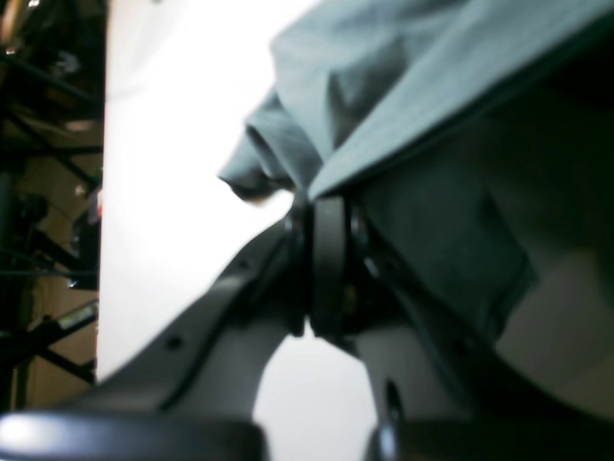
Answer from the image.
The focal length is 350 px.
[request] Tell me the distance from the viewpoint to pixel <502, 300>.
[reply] 16.9 centimeters
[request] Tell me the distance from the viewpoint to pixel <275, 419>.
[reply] 25.8 centimeters
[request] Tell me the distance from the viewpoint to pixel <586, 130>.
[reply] 16.5 centimeters
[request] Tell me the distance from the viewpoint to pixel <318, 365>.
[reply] 24.5 centimeters
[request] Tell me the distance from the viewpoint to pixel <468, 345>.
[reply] 6.1 centimeters
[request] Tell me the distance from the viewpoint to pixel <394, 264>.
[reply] 8.6 centimeters
